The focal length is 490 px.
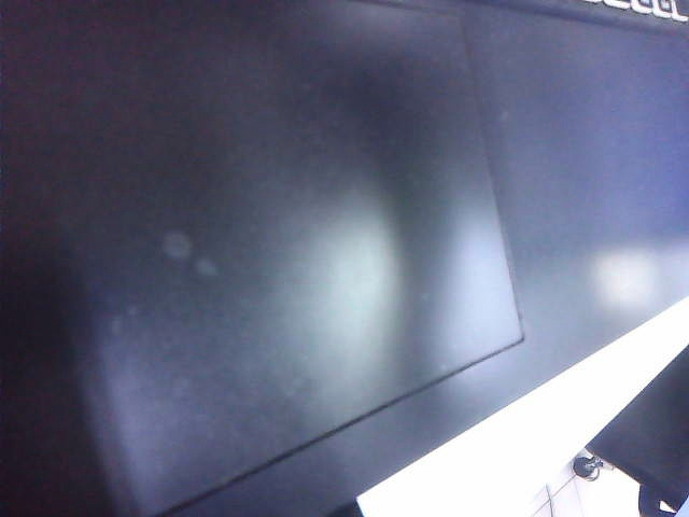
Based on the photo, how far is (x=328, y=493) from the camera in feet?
0.24

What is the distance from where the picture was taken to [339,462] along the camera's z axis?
0.07m

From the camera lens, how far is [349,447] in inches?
2.97
